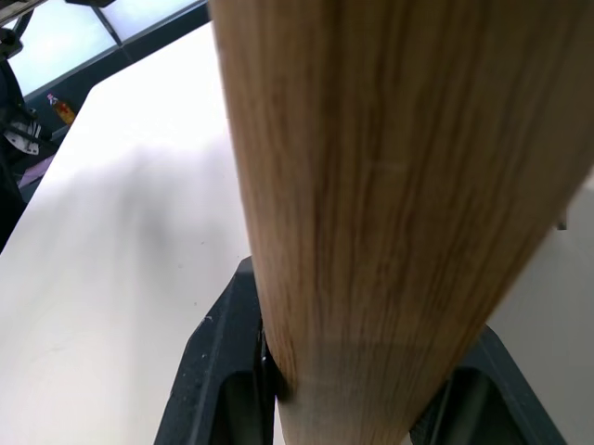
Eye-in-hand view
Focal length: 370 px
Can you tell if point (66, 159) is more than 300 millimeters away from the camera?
Yes

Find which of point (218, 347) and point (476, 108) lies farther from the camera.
Point (218, 347)

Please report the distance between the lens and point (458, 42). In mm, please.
32 millimeters

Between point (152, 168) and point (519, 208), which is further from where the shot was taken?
Point (152, 168)

